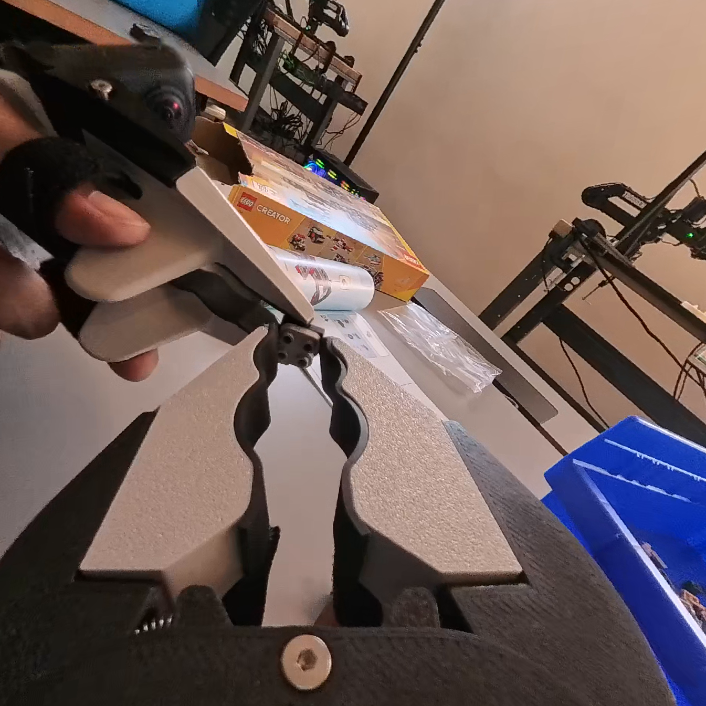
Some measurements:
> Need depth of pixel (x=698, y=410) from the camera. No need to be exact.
2.1 m
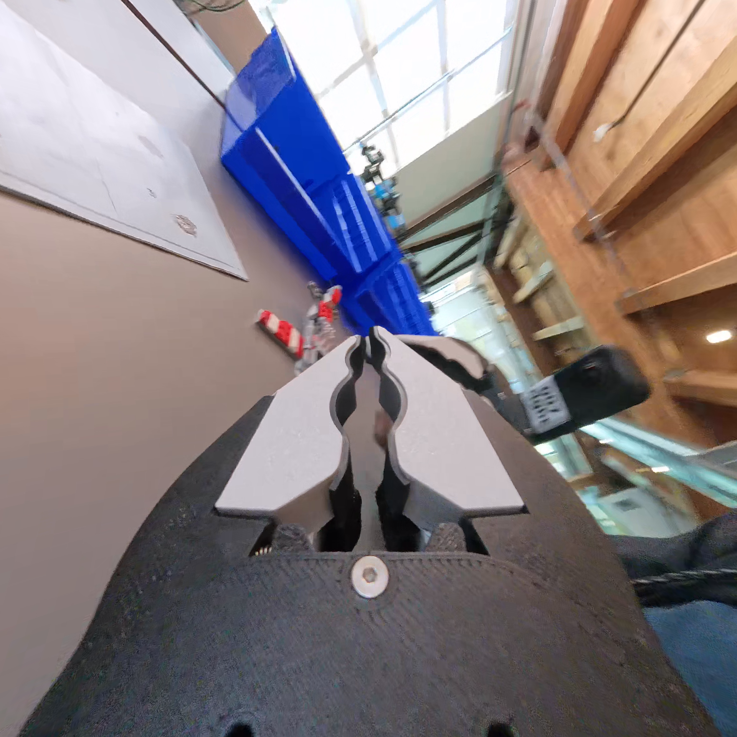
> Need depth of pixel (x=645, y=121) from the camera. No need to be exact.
3.0 m
